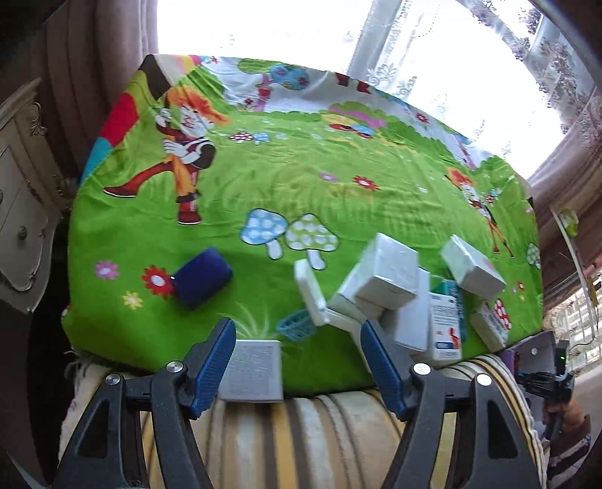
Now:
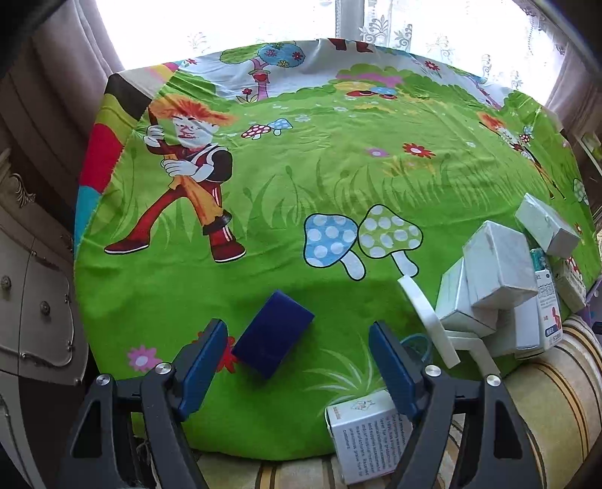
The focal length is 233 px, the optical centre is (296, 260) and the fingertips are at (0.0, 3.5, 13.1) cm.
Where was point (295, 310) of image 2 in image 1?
[219, 263]
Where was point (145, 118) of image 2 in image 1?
[161, 100]
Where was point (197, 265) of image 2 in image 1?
[165, 221]
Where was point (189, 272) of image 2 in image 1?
[158, 223]
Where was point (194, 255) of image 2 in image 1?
[165, 213]
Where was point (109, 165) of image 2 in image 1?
[125, 128]
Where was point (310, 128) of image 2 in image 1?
[283, 145]
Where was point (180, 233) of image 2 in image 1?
[160, 195]
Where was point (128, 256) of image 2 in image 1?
[118, 199]
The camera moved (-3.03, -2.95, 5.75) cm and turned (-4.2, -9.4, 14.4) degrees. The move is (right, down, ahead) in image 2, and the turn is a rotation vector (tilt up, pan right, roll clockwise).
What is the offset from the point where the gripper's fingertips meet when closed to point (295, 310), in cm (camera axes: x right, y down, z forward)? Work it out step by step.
In image 1: (219, 263)
Lens distortion: small
Corrected for the turn = (219, 263) rotated by (4.2, 9.4, -14.4) degrees = (260, 260)
Disparity in y = 260 - 310 = -50 px
Pixels from centre = 260 - 260 = 0 px
Depth = (focal length * move down - pixels from centre * move ahead) / disparity = (233 * (-2.95) - 0 * 5.75) / (-50) = (-687.35 - 0) / (-50) = -687.35 / (-50) = 13.7 cm
Right of the camera = (x - centre x) * depth / focal length = (295 - 296) * 13.7 / 233 = -0.1 cm
Down from the camera = (y - centre y) * depth / focal length = (310 - 260) * 13.7 / 233 = 2.9 cm
Offset = (right, down, depth) - fingertips = (-0.1, 2.9, 13.7) - (0.0, 3.5, 13.1) = (-0.1, -0.6, 0.6) cm
Between the fingers? maybe
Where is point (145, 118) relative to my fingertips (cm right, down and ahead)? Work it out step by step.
In image 1: (161, 100)
Lens distortion: too large to triangulate
Estimated depth ≈ 18.6 cm
Right of the camera ≈ -17.3 cm
Down from the camera ≈ -16.2 cm
Offset = (right, down, depth) - fingertips = (-17.3, -16.2, 18.6) - (0.0, 3.5, 13.1) = (-17.3, -19.7, 5.5) cm
Between the fingers? no
